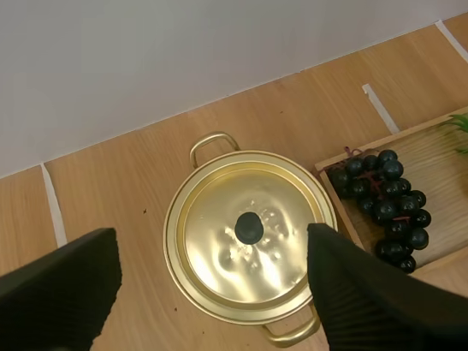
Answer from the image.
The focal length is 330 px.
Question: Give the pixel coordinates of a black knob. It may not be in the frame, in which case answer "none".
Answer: (x=248, y=228)

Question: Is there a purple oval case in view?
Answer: No.

